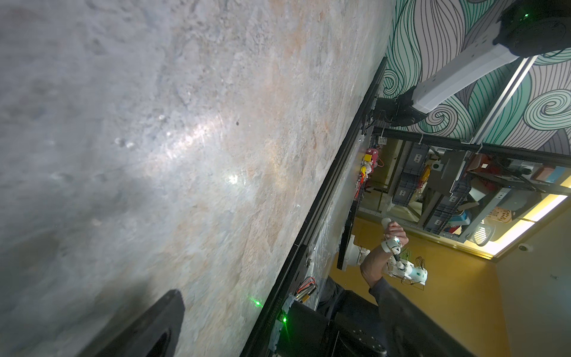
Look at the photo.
camera range to pixel (166, 344) ... 8.0 cm
farther from lens, pixel (291, 45) or pixel (145, 196) ... pixel (291, 45)
pixel (145, 196) → pixel (236, 28) length ... 8.4 cm
distance pixel (314, 195) to pixel (514, 89) ... 77.3 cm
pixel (514, 89) observed depth ... 60.6 cm
further back: pixel (314, 195) or pixel (236, 28) ... pixel (314, 195)
